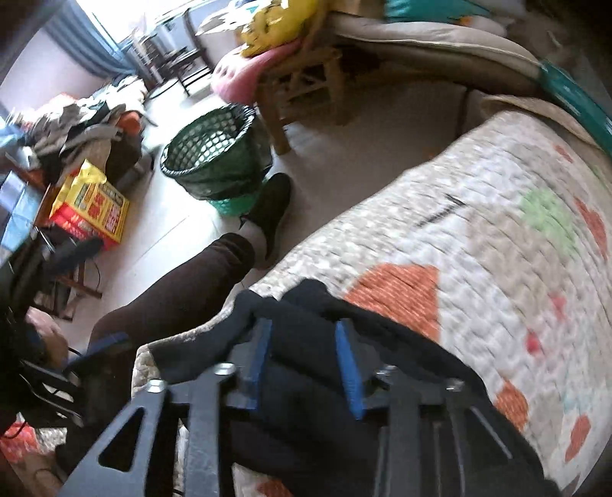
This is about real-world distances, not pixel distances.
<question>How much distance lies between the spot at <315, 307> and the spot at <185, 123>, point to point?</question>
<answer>About 139.0 centimeters apart.</answer>
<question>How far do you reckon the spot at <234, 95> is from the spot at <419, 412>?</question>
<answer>About 69.7 centimeters, straight-line.</answer>
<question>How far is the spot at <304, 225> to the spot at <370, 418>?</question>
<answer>Estimated: 55.3 centimeters.</answer>
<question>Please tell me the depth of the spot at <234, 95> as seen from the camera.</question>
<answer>Roughly 49.4 centimeters from the viewpoint.</answer>
